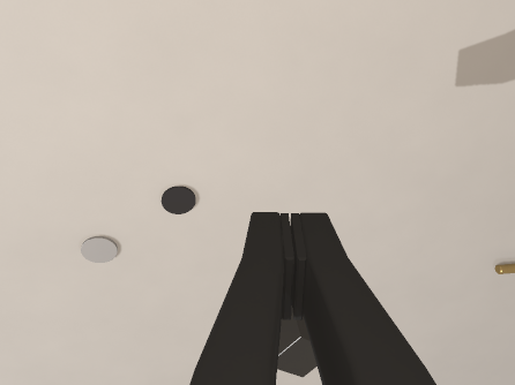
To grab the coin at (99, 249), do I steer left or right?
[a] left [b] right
[a]
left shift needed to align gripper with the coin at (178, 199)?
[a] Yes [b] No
[a]
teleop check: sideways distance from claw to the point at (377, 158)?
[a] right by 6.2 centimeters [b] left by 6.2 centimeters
[a]
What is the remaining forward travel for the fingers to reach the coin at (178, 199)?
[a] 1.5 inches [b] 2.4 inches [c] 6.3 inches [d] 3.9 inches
[d]
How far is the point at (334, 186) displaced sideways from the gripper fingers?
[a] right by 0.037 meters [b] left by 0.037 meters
[a]
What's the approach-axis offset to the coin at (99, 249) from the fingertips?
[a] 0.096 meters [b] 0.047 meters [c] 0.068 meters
[a]
